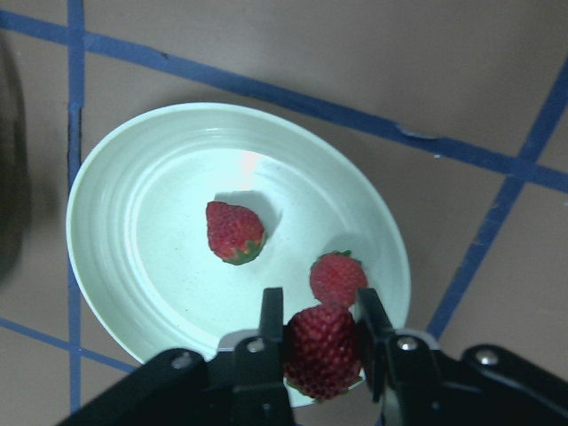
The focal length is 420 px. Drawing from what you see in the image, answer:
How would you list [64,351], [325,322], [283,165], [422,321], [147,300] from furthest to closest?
[64,351] → [147,300] → [422,321] → [283,165] → [325,322]

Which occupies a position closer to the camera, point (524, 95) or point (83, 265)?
point (524, 95)

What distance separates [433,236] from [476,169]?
4.3cm

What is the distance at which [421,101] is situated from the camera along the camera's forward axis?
20.1cm

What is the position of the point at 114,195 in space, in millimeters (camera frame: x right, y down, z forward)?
(-103, -9, 241)

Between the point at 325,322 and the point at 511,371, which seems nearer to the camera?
the point at 511,371

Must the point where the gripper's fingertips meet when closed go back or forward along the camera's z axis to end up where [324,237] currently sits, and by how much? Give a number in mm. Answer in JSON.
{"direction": "forward", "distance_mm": 77}

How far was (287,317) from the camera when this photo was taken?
0.862ft

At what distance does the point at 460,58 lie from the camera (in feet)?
0.625

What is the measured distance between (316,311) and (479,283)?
13.6 cm

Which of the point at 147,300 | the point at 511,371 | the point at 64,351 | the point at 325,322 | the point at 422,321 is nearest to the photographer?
the point at 511,371

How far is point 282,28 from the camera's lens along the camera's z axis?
0.655 ft

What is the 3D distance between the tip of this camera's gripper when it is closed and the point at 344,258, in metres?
0.070

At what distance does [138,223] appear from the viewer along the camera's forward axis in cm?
25.3

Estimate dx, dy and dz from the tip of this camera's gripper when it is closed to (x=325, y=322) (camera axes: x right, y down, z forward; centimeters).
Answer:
(0.0, -0.2, -2.1)

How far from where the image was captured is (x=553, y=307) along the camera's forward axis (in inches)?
9.17

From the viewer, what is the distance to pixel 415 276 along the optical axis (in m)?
0.242

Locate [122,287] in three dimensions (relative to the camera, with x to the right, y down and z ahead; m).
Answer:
(-0.110, 0.049, 0.270)

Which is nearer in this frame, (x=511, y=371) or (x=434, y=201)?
(x=511, y=371)

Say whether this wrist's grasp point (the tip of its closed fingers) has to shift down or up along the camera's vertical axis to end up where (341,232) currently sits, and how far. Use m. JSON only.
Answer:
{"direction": "up", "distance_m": 0.027}

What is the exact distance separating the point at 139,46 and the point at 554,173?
0.719 ft

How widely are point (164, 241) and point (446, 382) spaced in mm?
199

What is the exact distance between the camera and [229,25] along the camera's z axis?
0.204m

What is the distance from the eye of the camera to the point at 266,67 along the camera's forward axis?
0.682ft

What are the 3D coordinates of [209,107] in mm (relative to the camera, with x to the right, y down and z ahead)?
(-39, -49, 195)

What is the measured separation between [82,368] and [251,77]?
276 mm

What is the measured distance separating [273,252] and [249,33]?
12.1cm
